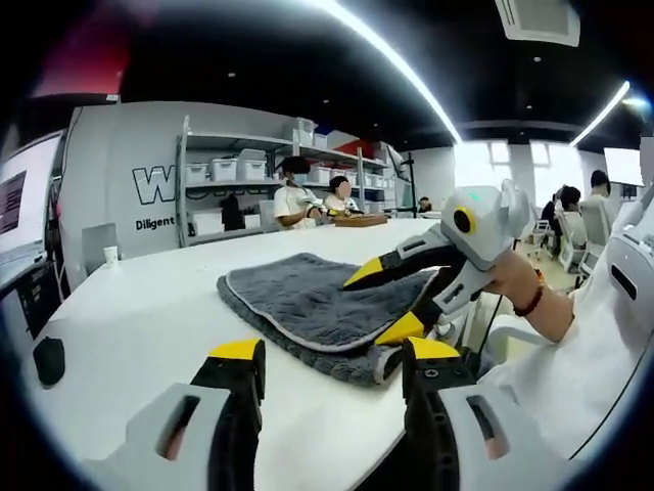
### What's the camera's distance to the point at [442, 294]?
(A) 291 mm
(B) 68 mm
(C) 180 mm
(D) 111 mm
(C) 180 mm

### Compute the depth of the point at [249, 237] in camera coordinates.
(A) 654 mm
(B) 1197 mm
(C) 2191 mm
(B) 1197 mm

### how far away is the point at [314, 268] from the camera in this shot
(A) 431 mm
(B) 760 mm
(A) 431 mm

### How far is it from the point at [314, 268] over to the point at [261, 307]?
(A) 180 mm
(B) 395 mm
(A) 180 mm

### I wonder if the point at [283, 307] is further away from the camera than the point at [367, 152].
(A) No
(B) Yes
(A) No

